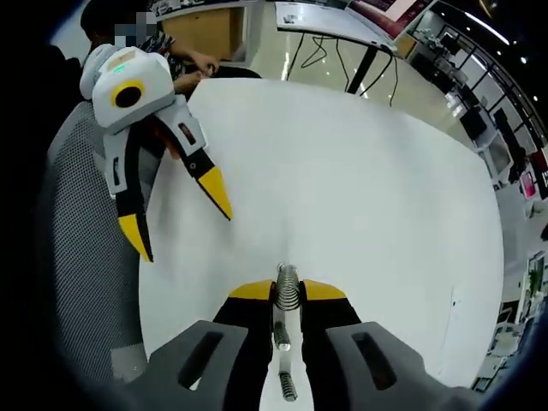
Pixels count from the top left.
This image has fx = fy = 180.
estimated 3D distance, the spring @ (x=288, y=277) to the surface at (x=310, y=256) = 10.7 cm
measured distance the surface at (x=317, y=203) to the surface at (x=202, y=193) = 15.9 cm
larger camera distance the spring @ (x=288, y=277) or the surface at (x=310, y=256) = The surface at (x=310, y=256)
the surface at (x=218, y=180) to the surface at (x=287, y=211) straight line = 10.6 cm
the surface at (x=175, y=73) depth from viewpoint = 40.3 cm
depth diff the surface at (x=202, y=193) - the surface at (x=175, y=265) = 3.7 cm
depth to the surface at (x=287, y=211) = 23.8 cm
estimated depth of the surface at (x=317, y=203) = 24.8 cm
